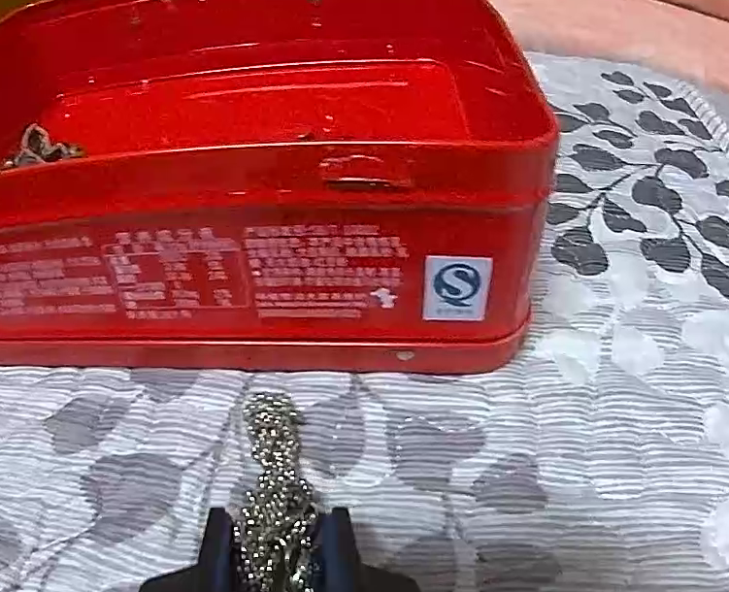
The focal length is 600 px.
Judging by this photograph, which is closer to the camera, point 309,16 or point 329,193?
point 329,193

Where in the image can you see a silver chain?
(281, 514)

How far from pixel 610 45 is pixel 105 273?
0.629 meters

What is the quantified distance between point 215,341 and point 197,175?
0.161ft

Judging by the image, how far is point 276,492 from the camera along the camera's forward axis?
127 mm

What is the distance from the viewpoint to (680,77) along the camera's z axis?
1.848 ft

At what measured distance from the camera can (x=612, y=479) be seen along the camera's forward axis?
13.4 cm

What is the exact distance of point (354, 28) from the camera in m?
0.309

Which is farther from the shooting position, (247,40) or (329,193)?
(247,40)

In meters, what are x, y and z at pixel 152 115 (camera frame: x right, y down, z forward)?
(-0.108, -0.098, 0.292)

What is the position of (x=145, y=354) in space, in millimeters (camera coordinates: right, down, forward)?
(-61, 16, 157)

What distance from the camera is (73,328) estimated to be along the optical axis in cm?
15.0

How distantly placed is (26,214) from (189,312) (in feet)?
0.157

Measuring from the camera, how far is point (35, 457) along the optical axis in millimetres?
139

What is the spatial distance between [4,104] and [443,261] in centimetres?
27.4

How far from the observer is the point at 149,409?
151mm

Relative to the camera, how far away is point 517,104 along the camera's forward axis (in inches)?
6.32

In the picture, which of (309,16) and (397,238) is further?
(309,16)
